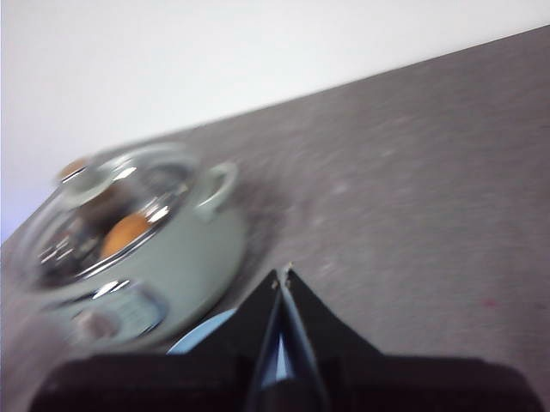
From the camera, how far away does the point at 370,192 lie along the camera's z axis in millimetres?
492

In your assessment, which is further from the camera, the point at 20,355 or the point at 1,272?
the point at 1,272

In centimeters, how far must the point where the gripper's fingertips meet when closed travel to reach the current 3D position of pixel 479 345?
24.8

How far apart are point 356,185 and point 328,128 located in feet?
0.585

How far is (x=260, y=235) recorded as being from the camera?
517mm

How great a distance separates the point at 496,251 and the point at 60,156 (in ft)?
3.548

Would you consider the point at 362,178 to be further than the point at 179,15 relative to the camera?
No

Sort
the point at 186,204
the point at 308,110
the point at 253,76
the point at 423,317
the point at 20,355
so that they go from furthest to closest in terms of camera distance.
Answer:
the point at 253,76
the point at 308,110
the point at 20,355
the point at 186,204
the point at 423,317

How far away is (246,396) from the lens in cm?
6.7

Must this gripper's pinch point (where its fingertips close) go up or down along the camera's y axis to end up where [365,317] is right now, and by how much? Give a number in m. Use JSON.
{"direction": "down", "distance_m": 0.080}

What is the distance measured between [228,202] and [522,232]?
0.304 m

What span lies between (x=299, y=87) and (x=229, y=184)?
46.1 centimetres

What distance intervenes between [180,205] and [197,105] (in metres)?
0.558

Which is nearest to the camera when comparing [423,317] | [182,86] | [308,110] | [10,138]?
[423,317]

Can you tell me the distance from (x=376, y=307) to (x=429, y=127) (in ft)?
0.965

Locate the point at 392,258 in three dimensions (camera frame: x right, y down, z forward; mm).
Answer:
(114, 56, 402)

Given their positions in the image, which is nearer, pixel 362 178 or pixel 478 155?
pixel 478 155

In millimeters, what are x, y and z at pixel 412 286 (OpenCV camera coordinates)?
(123, 77, 369)

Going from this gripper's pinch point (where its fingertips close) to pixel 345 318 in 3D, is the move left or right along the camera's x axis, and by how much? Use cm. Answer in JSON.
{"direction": "right", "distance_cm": 6.2}

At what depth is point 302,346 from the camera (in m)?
0.086

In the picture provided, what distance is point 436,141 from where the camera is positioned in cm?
51.3

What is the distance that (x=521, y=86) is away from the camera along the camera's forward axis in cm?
52.8

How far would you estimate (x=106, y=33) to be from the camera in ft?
2.662

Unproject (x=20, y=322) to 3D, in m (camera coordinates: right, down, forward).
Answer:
(-0.396, 0.178, 0.587)

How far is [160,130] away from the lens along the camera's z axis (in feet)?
3.122

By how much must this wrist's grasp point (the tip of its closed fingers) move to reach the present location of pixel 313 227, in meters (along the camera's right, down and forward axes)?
(0.040, 0.002, 0.353)

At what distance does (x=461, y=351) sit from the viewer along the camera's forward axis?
309 millimetres
